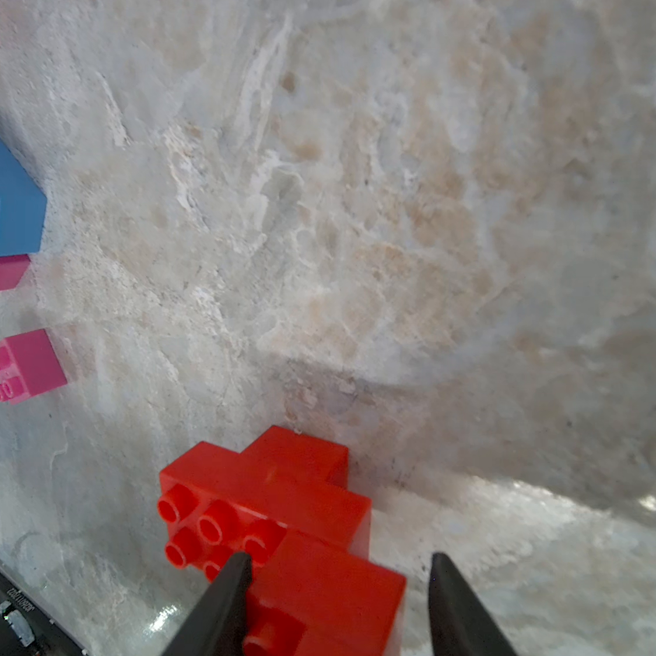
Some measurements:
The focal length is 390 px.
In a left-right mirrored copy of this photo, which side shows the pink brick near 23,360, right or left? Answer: Right.
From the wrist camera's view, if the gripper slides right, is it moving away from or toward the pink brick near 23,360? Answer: Away from.
